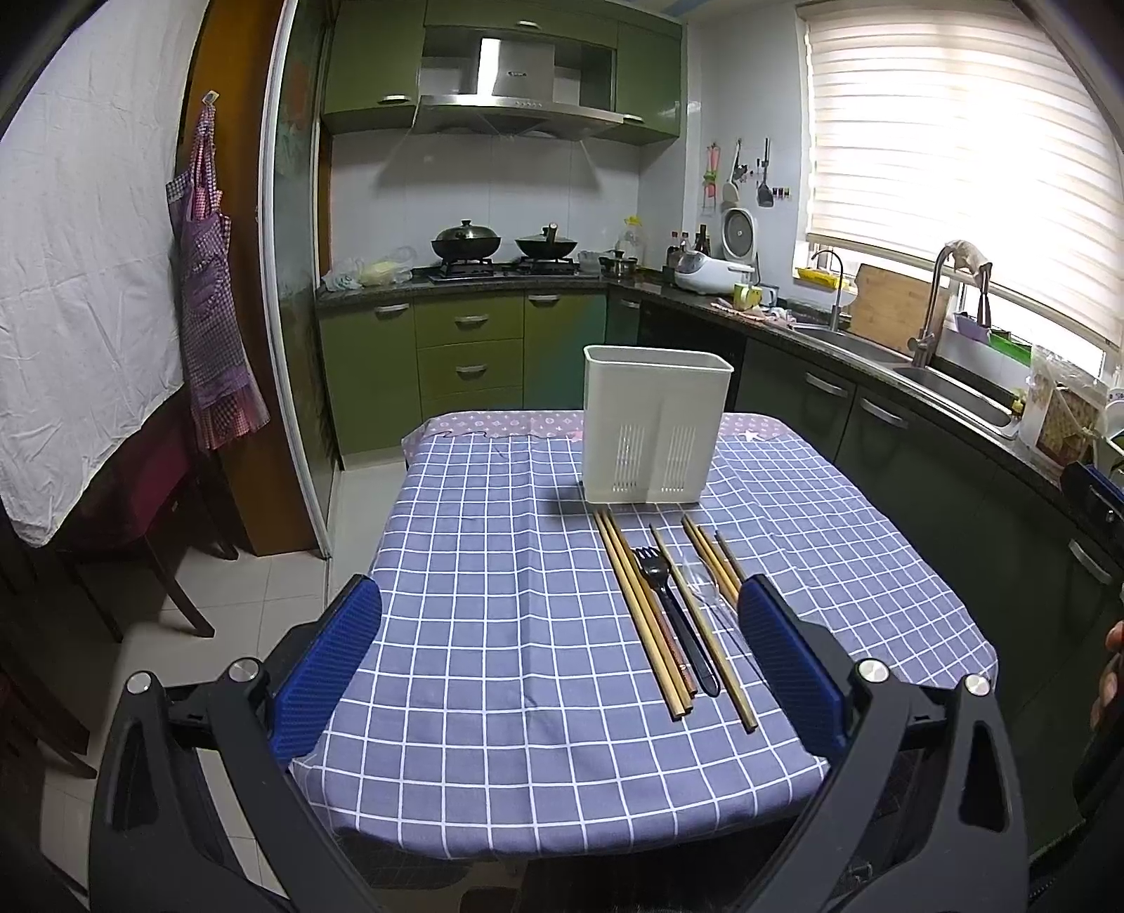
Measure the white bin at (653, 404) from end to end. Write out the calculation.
Real span ≈ 16.7 cm
Edge pixels: (655, 503), (658, 348)
Apparent span = √((658 - 655)² + (503 - 348)²) = 155 px
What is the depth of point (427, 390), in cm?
181.8
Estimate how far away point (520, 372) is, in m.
1.944
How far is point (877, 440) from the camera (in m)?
0.801
